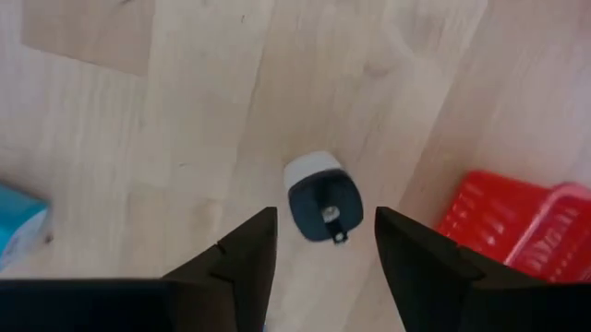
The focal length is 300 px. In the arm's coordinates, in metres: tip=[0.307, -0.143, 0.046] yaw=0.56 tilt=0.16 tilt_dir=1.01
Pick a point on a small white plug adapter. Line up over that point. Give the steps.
Small white plug adapter: pixel (319, 199)
Where the gripper would land: (323, 211)
Gap right in the image ≈ -0.002 m
Gap up in the image ≈ 0.005 m
Image right, in the arm's axes = (cos(yaw), sin(yaw)) = (cos(0.56), sin(0.56)) = (0.847, 0.531)
Image up, in the arm's axes = (-sin(yaw), cos(yaw)) = (-0.531, 0.847)
Move = gap right × image right + gap up × image up = -0.002 × (0.847, 0.531) + 0.005 × (-0.531, 0.847) = (-0.004, 0.003) m
New position = tip + move = (0.307, -0.143) + (-0.004, 0.003) = (0.303, -0.140) m
Distance to move = √((-0.004)² + 0.003²) = 0.005 m
Lined up to begin with (within 0.02 m)? 0.005 < 0.02, so yes
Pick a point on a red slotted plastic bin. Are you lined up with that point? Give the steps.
Red slotted plastic bin: pixel (517, 230)
Where the gripper would land: (323, 211)
Gap right in the image ≈ 0.074 m
Gap up in the image ≈ -0.006 m
Image right, in the arm's axes = (cos(yaw), sin(yaw)) = (cos(0.56), sin(0.56)) = (0.847, 0.531)
Image up, in the arm's axes = (-sin(yaw), cos(yaw)) = (-0.531, 0.847)
Move = gap right × image right + gap up × image up = 0.074 × (0.847, 0.531) + (-0.006) × (-0.531, 0.847) = (0.066, 0.034) m
New position = tip + move = (0.307, -0.143) + (0.066, 0.034) = (0.373, -0.109) m
Distance to move = √(0.066² + 0.034²) = 0.074 m
Lined up (within 0.02 m)? 0.074 ≥ 0.02, so no
